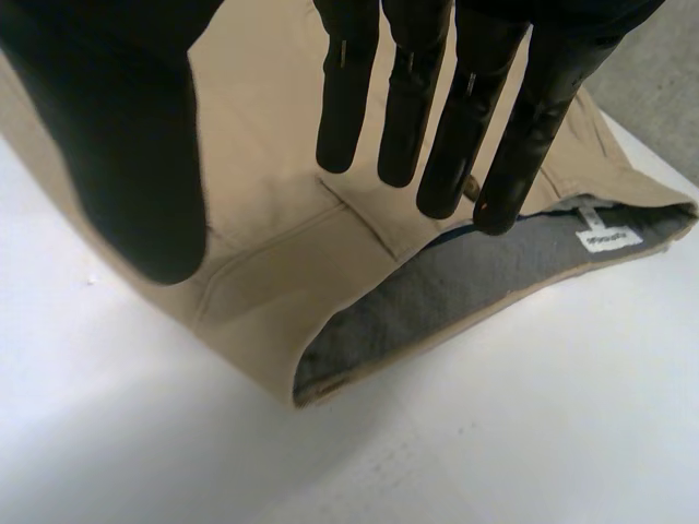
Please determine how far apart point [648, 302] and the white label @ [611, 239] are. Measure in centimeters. It comes to 4.9 cm.
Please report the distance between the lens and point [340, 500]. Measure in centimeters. 12.9 cm or so.
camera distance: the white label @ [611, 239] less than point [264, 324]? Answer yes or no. No.
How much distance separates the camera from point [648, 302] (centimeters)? Point [648, 302] sits about 27.5 cm away.
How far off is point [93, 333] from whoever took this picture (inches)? Close to 5.2 in.
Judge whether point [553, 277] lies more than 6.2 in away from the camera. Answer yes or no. Yes.
